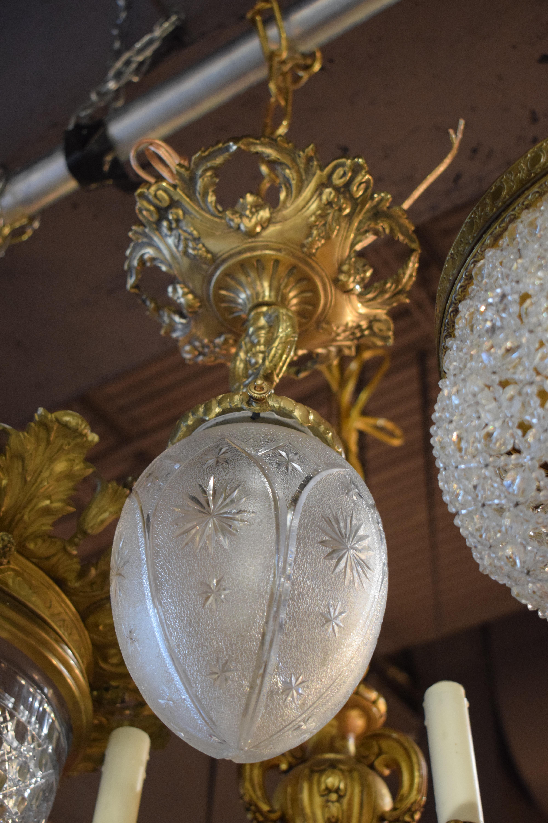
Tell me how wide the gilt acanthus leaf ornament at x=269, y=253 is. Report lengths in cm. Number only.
19.0
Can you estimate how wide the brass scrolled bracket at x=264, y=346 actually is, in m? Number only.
0.033
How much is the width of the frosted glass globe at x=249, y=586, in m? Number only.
0.173
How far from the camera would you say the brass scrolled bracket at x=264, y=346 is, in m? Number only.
0.748
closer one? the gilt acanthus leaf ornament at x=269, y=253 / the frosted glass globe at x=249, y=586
frosted glass globe
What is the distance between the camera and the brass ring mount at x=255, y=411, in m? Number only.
0.688
